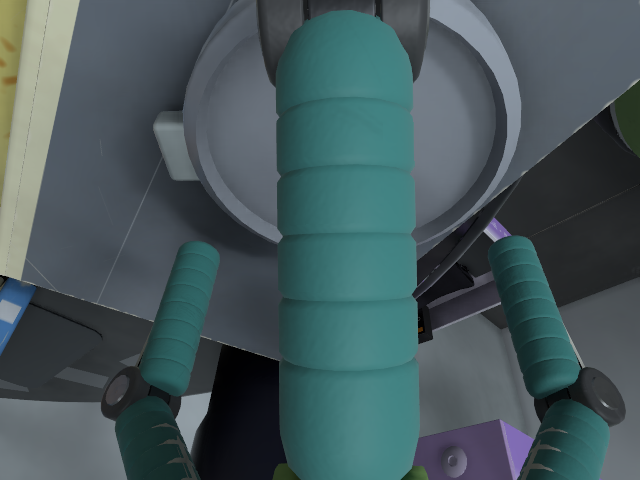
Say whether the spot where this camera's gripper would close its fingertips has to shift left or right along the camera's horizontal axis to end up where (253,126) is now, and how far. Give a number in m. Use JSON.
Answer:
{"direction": "left", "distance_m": 0.028}

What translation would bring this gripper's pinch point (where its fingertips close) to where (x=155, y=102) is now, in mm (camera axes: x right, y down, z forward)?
(-59, -26, 14)

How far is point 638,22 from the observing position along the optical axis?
0.402 feet

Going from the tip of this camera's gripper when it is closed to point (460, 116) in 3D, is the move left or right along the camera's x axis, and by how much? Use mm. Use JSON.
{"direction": "right", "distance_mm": 32}

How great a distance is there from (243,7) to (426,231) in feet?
0.30

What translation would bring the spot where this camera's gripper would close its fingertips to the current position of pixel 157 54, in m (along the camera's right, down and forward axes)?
(-0.055, -0.036, 0.002)

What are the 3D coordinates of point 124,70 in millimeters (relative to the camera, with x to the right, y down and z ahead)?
(-58, -50, 138)

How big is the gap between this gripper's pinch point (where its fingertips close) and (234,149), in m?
0.04

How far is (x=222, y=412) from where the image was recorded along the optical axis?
0.876 feet

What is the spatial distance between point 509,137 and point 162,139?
3.97 inches

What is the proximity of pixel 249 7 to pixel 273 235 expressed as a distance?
3.08 inches

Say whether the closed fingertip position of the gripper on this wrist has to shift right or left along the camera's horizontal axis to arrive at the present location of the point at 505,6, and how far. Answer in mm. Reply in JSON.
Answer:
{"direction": "right", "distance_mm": 40}

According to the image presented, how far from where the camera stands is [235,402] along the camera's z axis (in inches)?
10.63

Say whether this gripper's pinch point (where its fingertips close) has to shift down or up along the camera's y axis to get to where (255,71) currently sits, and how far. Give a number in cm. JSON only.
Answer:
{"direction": "up", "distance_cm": 2.8}

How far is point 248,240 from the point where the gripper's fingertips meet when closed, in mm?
73

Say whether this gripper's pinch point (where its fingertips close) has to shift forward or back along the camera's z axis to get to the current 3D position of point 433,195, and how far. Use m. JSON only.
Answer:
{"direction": "forward", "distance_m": 0.024}

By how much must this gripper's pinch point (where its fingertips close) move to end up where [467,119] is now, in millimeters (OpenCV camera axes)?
(34, -17, 2)

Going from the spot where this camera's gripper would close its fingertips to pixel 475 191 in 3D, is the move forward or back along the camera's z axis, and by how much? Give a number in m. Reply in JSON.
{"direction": "forward", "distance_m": 0.019}

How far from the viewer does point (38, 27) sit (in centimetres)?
12.9

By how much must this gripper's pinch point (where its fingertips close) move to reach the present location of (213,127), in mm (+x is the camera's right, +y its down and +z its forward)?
(-40, -16, 7)
